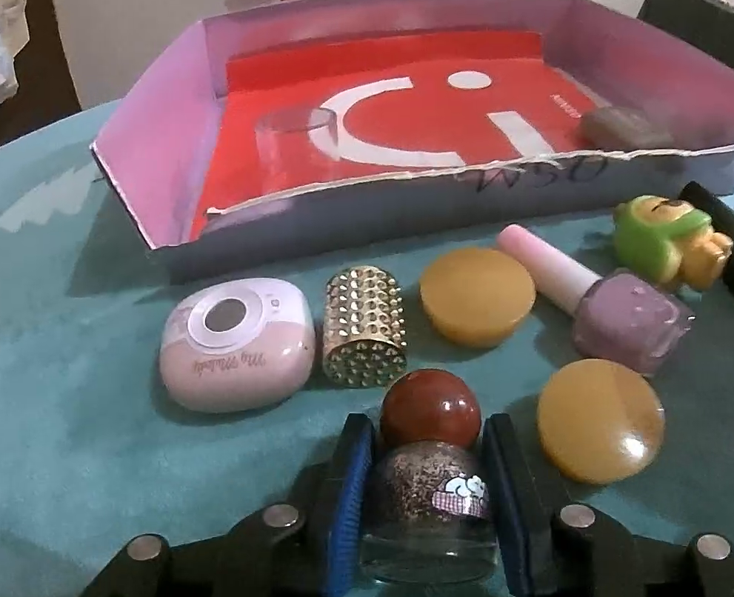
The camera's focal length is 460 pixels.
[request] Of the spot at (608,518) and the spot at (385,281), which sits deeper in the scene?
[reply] the spot at (385,281)
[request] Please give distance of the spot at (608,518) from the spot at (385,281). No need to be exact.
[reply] 4 inches
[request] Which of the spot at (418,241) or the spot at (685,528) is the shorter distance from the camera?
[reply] the spot at (685,528)
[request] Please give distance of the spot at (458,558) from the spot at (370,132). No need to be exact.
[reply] 9 inches
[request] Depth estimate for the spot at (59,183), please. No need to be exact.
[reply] 11 inches
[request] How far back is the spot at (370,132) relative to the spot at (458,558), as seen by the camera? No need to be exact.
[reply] 7 inches
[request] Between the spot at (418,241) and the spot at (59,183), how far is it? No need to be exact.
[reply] 11 inches
